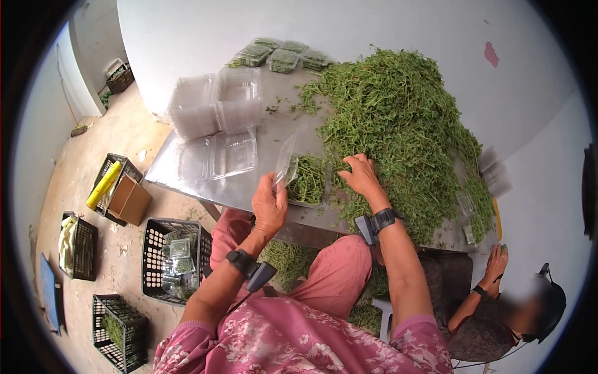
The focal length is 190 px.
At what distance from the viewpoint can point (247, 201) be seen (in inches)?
17.05

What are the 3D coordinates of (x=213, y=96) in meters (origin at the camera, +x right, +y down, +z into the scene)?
(-0.214, -0.223, 0.364)

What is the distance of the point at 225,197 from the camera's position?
1.368 feet

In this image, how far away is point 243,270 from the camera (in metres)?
0.334

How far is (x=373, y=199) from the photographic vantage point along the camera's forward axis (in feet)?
1.293

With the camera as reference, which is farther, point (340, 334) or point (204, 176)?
point (204, 176)

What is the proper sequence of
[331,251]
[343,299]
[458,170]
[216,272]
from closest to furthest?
1. [216,272]
2. [343,299]
3. [331,251]
4. [458,170]

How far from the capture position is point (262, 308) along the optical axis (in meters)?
0.287

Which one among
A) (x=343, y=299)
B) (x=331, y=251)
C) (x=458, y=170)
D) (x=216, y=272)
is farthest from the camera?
(x=458, y=170)

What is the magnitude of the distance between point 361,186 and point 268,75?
0.560 m

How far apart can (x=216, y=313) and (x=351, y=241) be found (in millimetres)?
325

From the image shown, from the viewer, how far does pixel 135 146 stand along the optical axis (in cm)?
122.2

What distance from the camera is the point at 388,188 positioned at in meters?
0.521

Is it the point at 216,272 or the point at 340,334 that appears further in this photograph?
the point at 216,272

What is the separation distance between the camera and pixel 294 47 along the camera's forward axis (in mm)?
667

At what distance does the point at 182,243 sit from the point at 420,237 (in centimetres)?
112.4

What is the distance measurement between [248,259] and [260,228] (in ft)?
0.223

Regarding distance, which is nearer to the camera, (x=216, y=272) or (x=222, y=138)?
(x=216, y=272)

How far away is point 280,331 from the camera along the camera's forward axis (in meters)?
0.229

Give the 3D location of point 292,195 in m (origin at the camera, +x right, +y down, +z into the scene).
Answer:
(-0.030, 0.006, 0.415)

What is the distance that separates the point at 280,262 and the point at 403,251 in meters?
0.905

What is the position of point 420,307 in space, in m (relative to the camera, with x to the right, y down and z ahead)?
(0.187, 0.187, 0.229)

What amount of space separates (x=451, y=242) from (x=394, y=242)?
0.369 m
